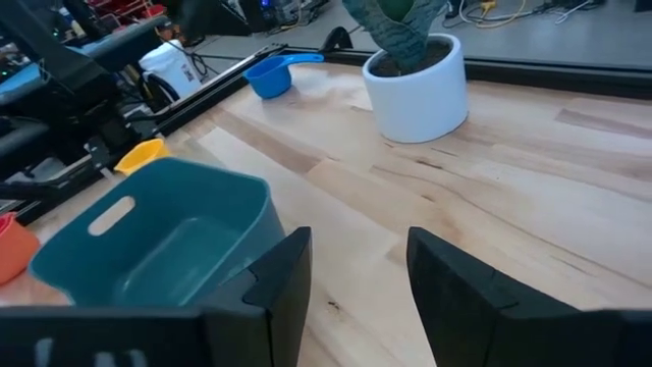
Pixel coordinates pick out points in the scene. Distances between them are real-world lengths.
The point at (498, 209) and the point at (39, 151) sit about 102 cm from each other.
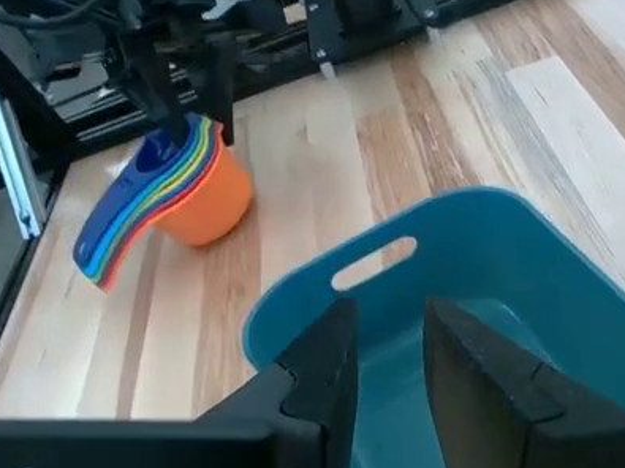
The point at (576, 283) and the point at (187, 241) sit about 29 cm from each other.
